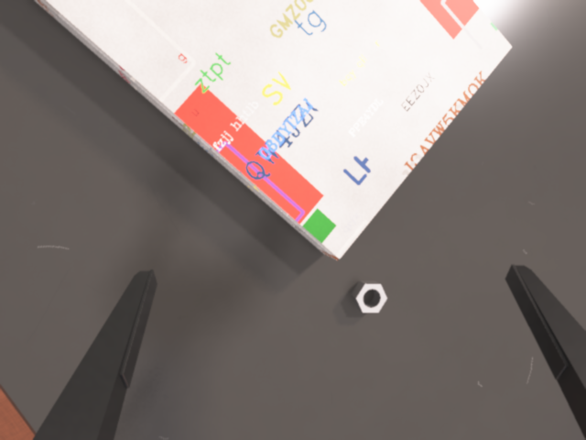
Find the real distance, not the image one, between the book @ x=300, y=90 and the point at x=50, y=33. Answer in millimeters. 94 mm.
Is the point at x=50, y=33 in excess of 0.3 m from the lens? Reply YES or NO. NO.
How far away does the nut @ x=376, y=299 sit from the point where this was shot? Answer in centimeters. 20.4 cm.
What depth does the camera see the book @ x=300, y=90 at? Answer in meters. 0.173 m.
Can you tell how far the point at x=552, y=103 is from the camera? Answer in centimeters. 22.3 cm.
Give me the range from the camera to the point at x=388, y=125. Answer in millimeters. 183 mm.
